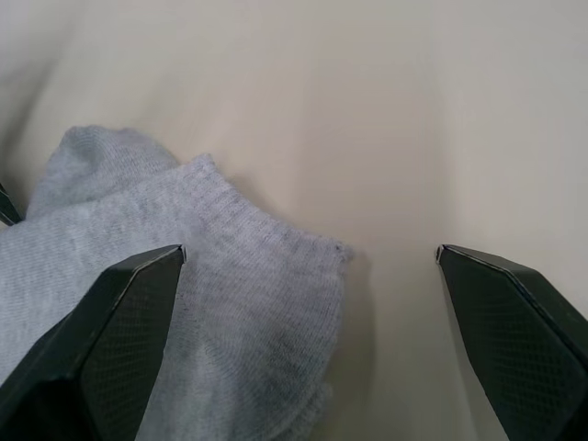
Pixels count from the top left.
Q1. Depth reading at the spot at pixel (x=216, y=412)? A rough figure will do. Write numbers in words.
A1. Three inches

Q2. How far into the scene is the spot at pixel (x=160, y=136), counting from the camera? A rough figure will do. Write numbers in words.
A2. Six inches

Q3. From where this photo was taken, how far away is the spot at pixel (x=304, y=244)? A rough figure will do. Write numbers in words.
A3. Four inches

Q4. How long would a straight line from the spot at pixel (x=556, y=320) to the spot at pixel (x=160, y=136) be? A rough figure will do. Write numbers in words.
A4. Six inches

Q5. Which is further off, the spot at pixel (x=556, y=320) or the spot at pixel (x=192, y=163)?
A5. The spot at pixel (x=192, y=163)

Q6. Okay, the spot at pixel (x=142, y=372) versus the spot at pixel (x=99, y=156): which one's closer to the camera?
A6. The spot at pixel (x=142, y=372)

Q7. what is distance between the spot at pixel (x=304, y=244) and the spot at pixel (x=192, y=163)
A rough figure will do. Write numbers in words.
A7. Two inches

Q8. how far apart the spot at pixel (x=216, y=412) and the spot at pixel (x=142, y=372)
A rough figure will do. Write numbers in words.
A8. One inch

